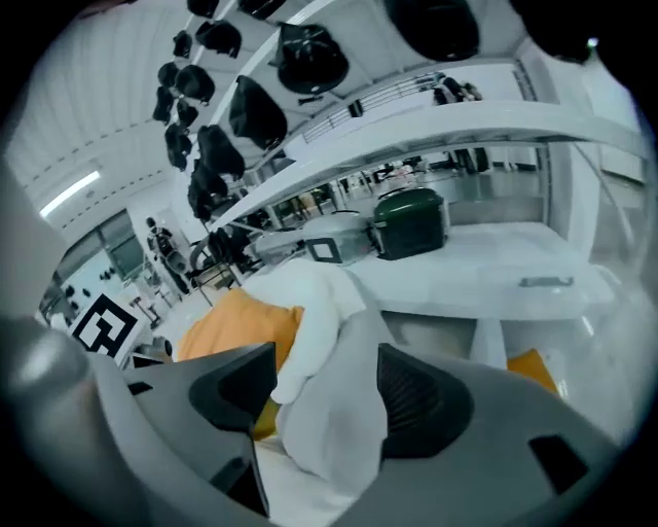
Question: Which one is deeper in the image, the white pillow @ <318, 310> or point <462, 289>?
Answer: point <462, 289>

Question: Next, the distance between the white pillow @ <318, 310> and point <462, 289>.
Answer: about 16.7 inches

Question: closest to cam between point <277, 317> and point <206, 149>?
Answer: point <277, 317>

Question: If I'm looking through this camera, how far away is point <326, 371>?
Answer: about 9.0 inches

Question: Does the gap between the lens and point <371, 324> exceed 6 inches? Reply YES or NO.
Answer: YES

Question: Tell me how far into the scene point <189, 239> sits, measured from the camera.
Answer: about 109.8 inches

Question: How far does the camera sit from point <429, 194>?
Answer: about 19.7 inches

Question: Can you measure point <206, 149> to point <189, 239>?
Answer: about 138.4 inches

